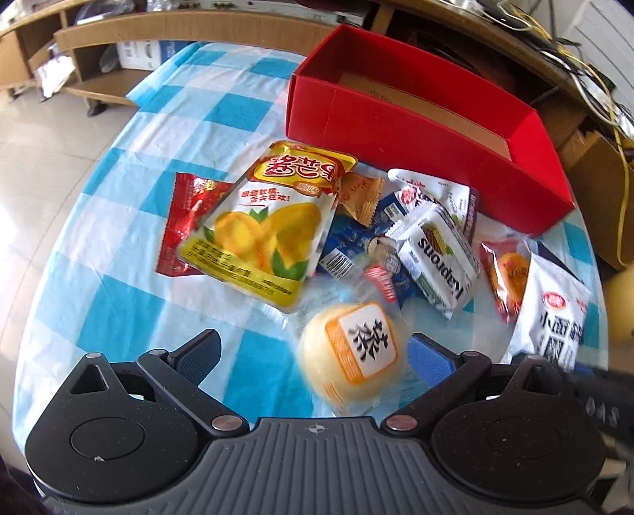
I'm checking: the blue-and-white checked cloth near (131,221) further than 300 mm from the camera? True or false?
false
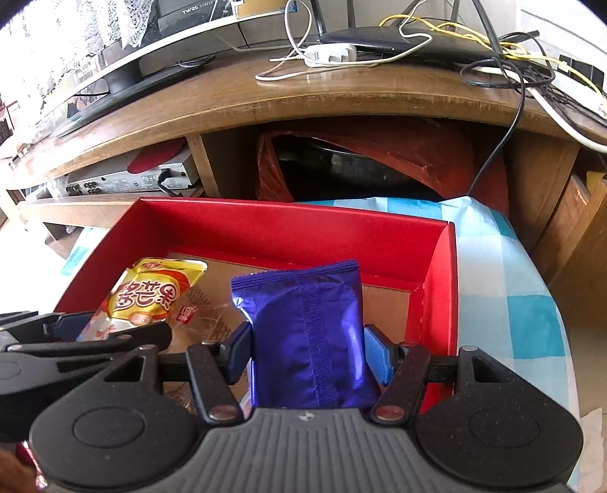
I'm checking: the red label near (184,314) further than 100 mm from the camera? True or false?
true
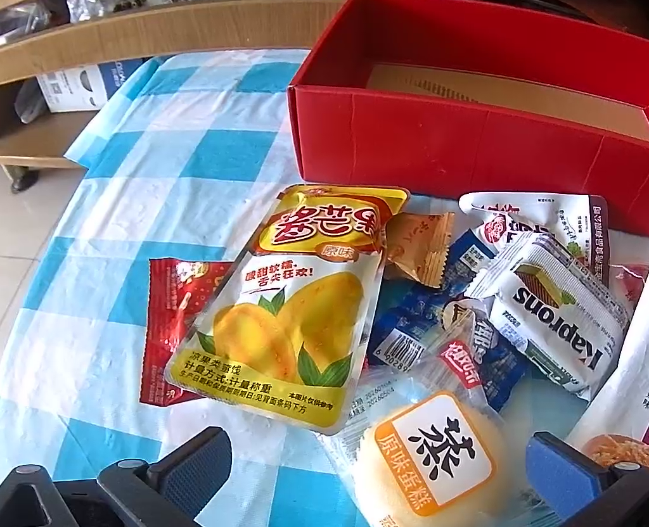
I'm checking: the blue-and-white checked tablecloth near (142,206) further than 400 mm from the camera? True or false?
false
